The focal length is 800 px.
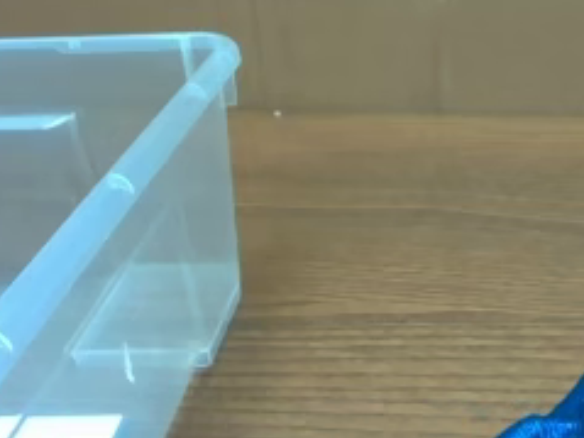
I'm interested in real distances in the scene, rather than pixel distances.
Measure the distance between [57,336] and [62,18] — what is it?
51.7 cm

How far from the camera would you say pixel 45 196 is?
0.451m

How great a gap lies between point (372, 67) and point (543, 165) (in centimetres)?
17.1

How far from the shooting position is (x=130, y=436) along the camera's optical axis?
0.325 meters

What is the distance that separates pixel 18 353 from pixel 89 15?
0.526 m

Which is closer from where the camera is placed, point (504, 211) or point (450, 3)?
point (504, 211)

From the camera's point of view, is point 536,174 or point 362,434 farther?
point 536,174

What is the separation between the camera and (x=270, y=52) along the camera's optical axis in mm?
655

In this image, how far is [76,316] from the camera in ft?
0.828

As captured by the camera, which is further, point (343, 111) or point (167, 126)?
point (343, 111)

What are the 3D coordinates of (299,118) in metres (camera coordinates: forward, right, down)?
(0.653, 0.009, -0.081)

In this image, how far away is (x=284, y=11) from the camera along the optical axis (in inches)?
24.96

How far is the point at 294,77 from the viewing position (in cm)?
65.9

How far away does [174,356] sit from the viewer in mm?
361

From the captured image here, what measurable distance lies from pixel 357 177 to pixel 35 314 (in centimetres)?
35.3

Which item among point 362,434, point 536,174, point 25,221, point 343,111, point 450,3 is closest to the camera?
point 362,434

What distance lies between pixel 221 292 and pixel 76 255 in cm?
17.1

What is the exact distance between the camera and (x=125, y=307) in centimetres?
29.8

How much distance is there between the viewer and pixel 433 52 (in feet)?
2.001

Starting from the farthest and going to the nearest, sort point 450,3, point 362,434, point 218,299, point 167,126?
point 450,3 > point 218,299 > point 362,434 > point 167,126

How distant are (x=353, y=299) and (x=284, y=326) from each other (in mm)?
40

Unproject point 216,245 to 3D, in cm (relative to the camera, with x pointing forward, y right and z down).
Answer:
(38.8, -3.3, 1.3)

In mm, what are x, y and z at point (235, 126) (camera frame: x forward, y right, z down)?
(653, -41, -74)
